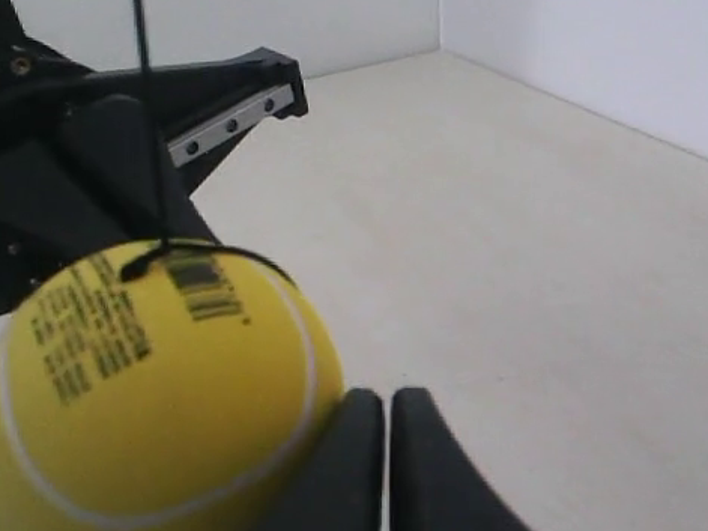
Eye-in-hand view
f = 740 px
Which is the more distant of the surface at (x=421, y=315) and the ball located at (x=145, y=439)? The surface at (x=421, y=315)
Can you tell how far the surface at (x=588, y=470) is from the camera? Roughly 0.365 m
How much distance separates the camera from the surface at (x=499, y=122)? Roughly 0.798 m
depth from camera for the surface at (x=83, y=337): Roughly 0.105 m
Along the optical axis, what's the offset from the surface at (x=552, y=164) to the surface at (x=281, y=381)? Roughly -0.584 m
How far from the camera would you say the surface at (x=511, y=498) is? Roughly 0.355 m
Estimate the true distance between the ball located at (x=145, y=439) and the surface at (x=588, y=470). Roughly 0.314 m
